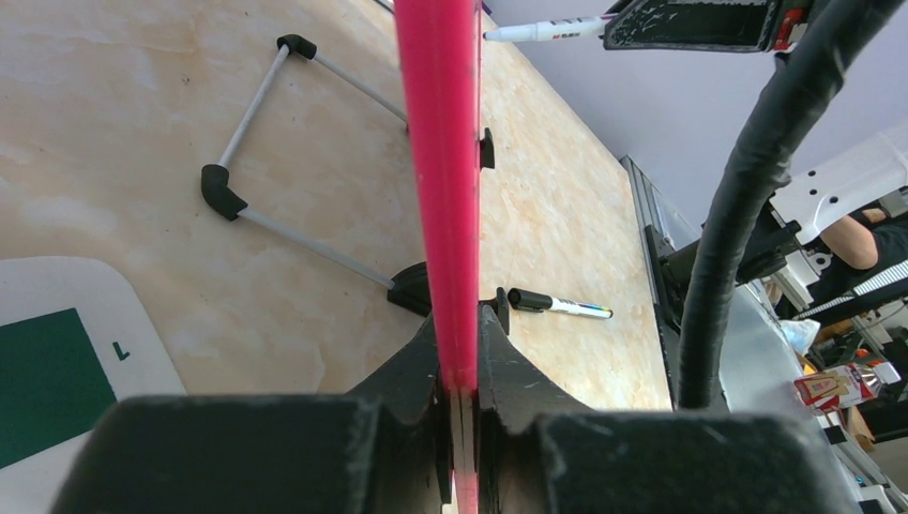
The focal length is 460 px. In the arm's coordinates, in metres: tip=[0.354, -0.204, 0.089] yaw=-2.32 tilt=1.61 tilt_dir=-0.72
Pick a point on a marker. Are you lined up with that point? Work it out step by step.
Marker: pixel (534, 302)
Where the gripper would land if lowered straight down: (347, 399)
Gap right in the image ≈ 0.131 m
Gap up in the image ≈ 0.115 m
Image right, in the arm's axes = (cos(yaw), sin(yaw)) = (cos(-2.32), sin(-2.32)) = (-0.681, -0.732)
Image up, in the arm's axes = (-sin(yaw), cos(yaw)) = (0.732, -0.681)
Move = gap right · image right + gap up · image up = 0.131 · (-0.681, -0.732) + 0.115 · (0.732, -0.681) = (-0.005, -0.174) m
Target = tip + move = (0.354, -0.204) + (-0.005, -0.174) = (0.349, -0.378) m
Length of the move = √((-0.005)² + (-0.174)²) = 0.174 m
Lined up (within 0.02 m)? 0.174 ≥ 0.02, so no
